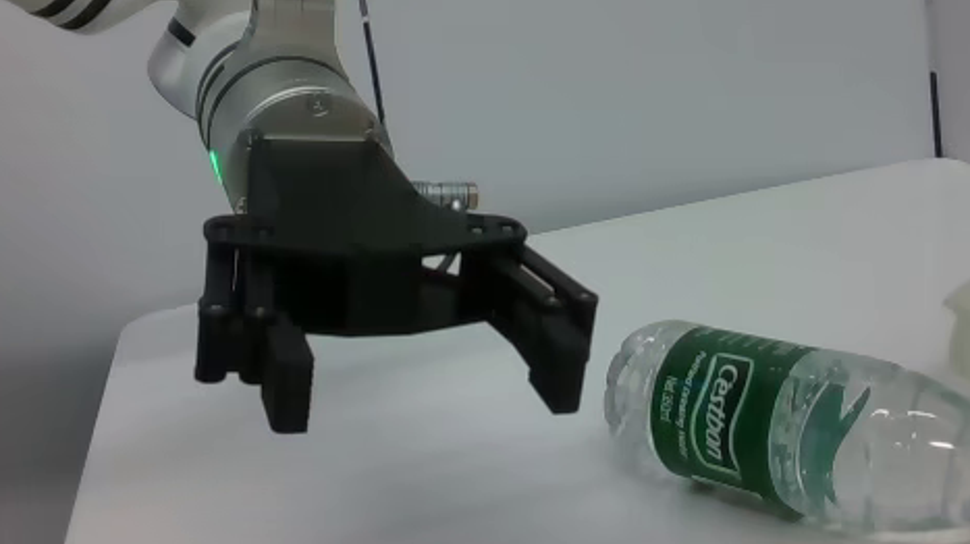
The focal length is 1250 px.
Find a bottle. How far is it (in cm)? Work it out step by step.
Position in the image: (848, 443)
Endpoints: (827, 526), (869, 357)
Size in pixels = sqrt((869 - 827)^2 + (526 - 357)^2) = 174 px
Actual size: about 6.2 cm
Depth = focal length * actual size / size in pixels = 1250 * 6.2 / 174 = 44.5 cm
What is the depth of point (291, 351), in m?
0.319
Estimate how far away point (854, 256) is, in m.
0.763
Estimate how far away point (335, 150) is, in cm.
41.3
